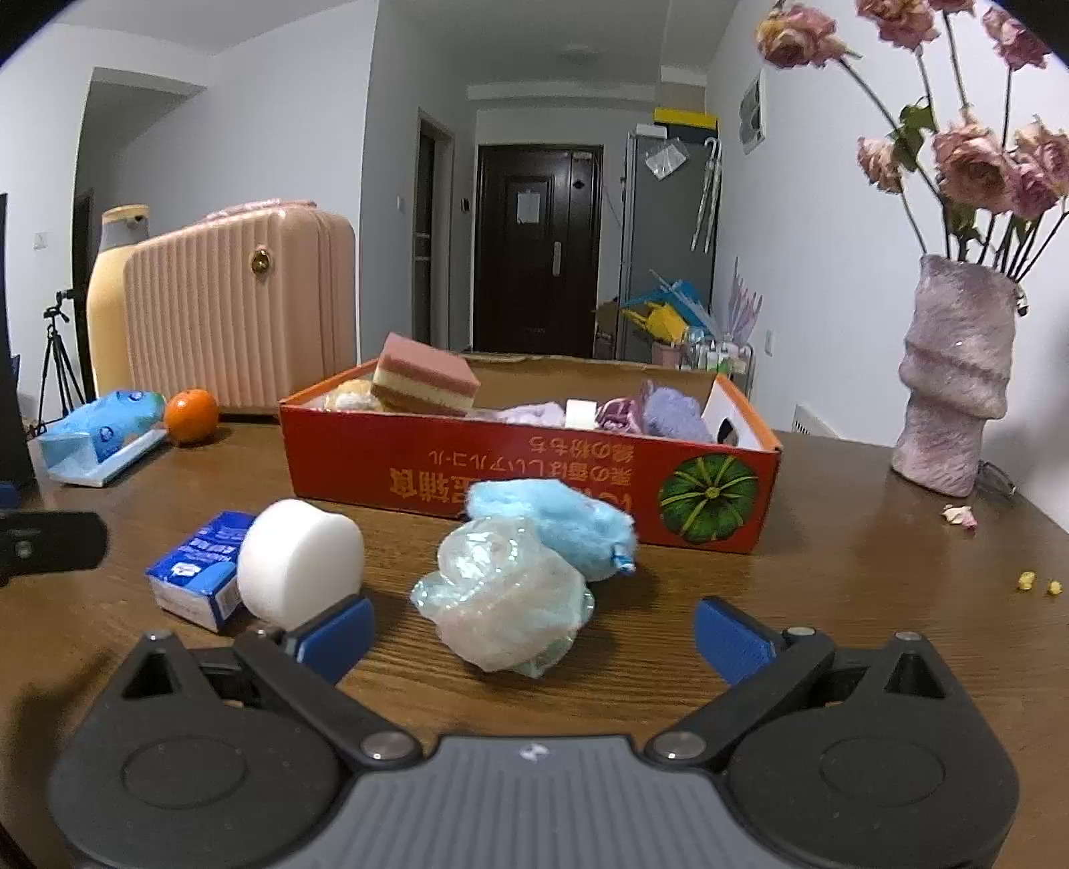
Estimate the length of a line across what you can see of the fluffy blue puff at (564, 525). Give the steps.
True span ≈ 8.2 cm
Edges: (482, 481), (634, 562)
Apparent span = √((634 − 482)² + (562 − 481)²) = 172 px
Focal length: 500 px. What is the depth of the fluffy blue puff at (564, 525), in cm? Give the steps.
Distance = focal length × true span ÷ apparent span = 500 × 8.2 ÷ 172 = 23.8 cm
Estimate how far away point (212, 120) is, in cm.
209.4
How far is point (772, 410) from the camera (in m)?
1.606
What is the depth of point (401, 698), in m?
0.187
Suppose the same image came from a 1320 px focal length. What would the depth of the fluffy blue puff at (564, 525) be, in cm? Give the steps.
Distance = focal length × true span ÷ apparent span = 1320 × 8.2 ÷ 172 = 62.9 cm
